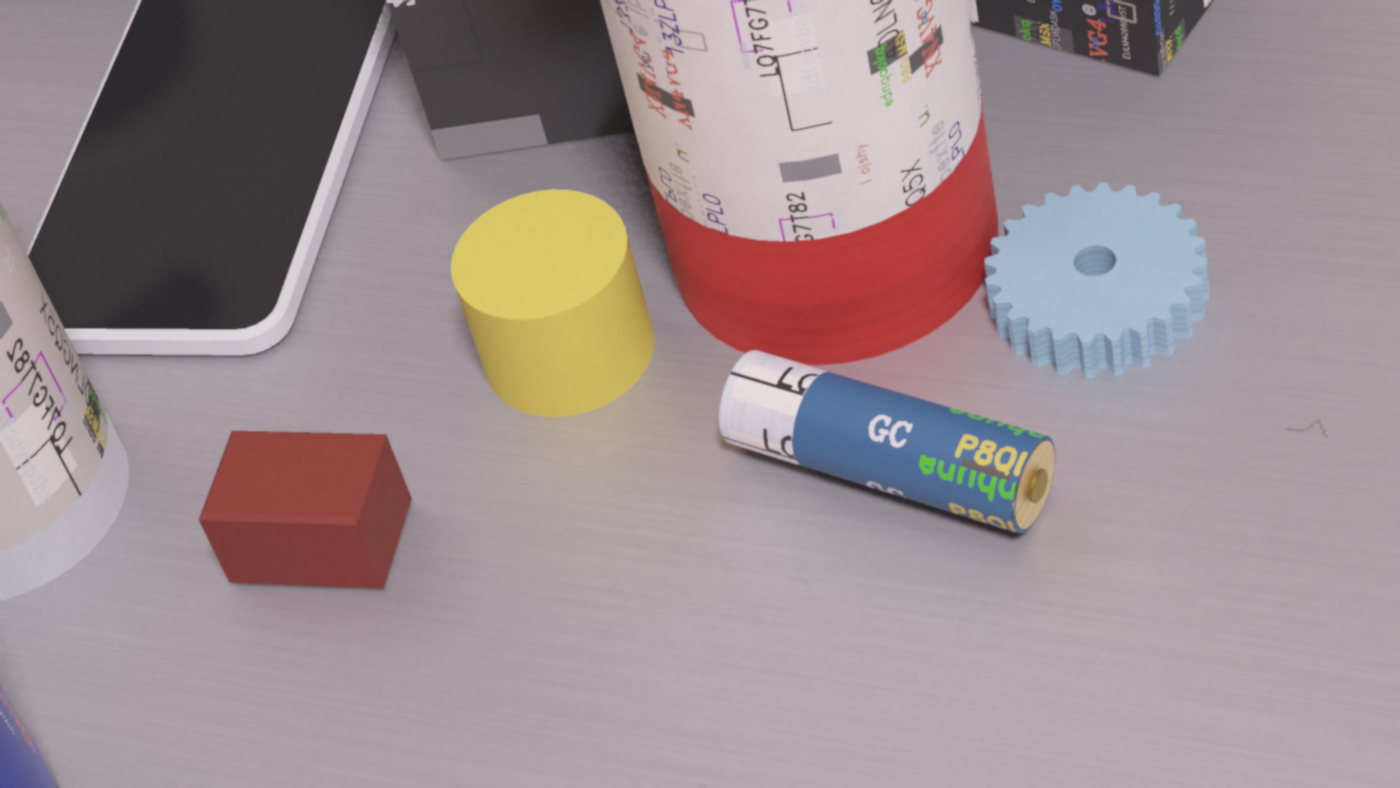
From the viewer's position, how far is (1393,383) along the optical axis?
600mm

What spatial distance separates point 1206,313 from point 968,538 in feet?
0.259

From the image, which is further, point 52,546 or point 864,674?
point 52,546

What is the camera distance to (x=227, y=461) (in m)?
0.612

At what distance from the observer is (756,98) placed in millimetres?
573

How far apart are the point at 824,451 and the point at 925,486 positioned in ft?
0.078

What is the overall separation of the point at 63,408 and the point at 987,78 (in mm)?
233

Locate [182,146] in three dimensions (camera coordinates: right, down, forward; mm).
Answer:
(-129, -62, 709)

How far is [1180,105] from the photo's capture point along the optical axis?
0.667 meters

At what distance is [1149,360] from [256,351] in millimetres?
208

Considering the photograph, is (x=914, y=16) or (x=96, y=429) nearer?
(x=914, y=16)

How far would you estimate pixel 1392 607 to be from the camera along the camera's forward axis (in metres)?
0.562

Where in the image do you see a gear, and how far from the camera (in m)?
(1097, 280), 0.619 m

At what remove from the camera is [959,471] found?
58.2 cm

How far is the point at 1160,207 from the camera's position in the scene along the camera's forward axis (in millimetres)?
631

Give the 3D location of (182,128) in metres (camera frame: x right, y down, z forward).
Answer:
(-0.130, -0.067, 0.714)

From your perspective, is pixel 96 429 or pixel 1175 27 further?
pixel 1175 27

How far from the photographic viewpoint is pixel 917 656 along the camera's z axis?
1.887 ft

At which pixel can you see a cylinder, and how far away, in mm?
[554, 302], 615 mm
